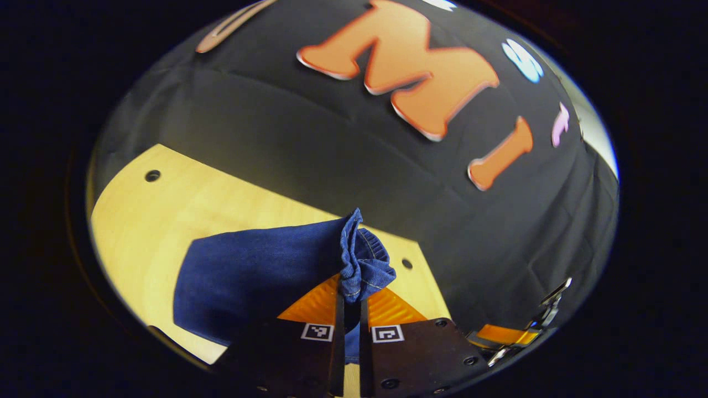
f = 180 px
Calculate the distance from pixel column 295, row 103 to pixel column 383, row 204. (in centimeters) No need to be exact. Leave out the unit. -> 39
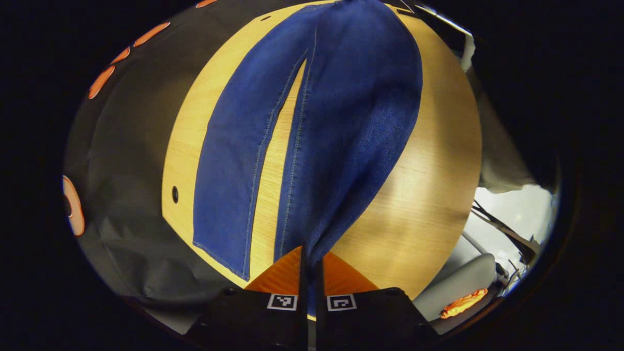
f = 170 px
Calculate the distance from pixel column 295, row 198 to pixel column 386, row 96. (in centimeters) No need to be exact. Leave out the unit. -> 20
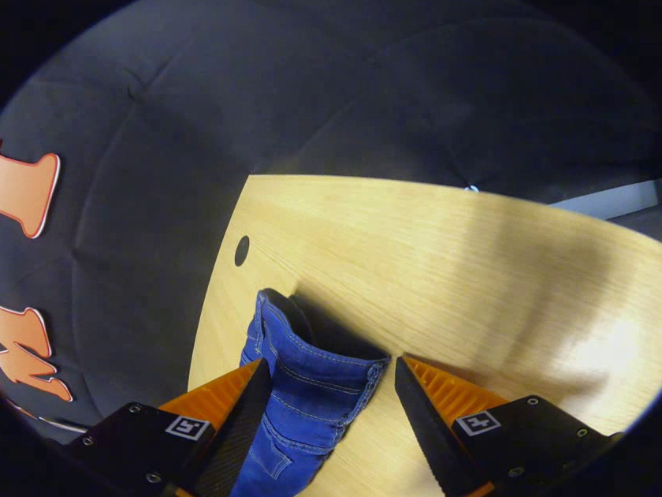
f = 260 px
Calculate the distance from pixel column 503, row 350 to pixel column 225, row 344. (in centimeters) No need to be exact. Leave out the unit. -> 40
